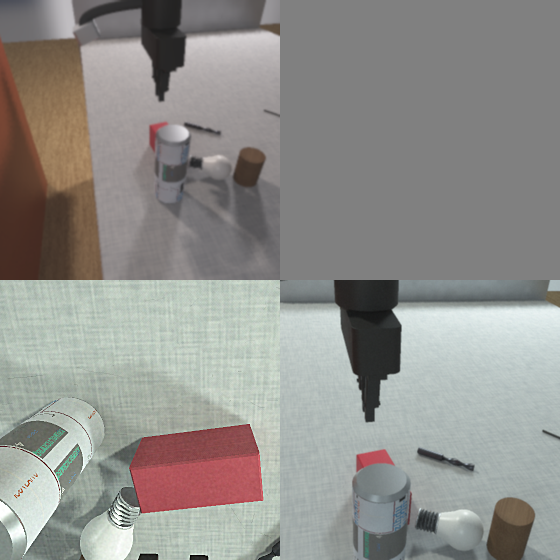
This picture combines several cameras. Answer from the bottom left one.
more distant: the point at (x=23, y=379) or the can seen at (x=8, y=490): point at (x=23, y=379)
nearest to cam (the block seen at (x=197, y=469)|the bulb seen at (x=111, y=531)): block
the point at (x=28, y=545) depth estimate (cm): 16.5
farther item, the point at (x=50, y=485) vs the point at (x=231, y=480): point at (x=231, y=480)
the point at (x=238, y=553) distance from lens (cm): 30.3
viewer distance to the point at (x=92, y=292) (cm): 23.8
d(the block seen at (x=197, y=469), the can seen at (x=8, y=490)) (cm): 11.5
